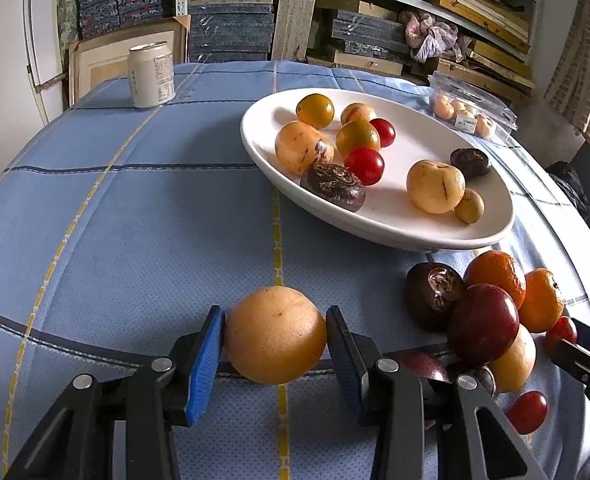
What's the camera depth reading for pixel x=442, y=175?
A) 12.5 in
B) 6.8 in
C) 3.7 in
B)

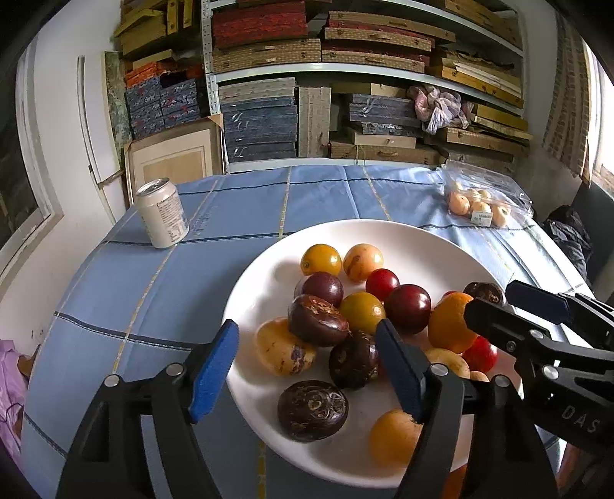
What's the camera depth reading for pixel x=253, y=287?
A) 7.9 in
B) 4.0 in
A)

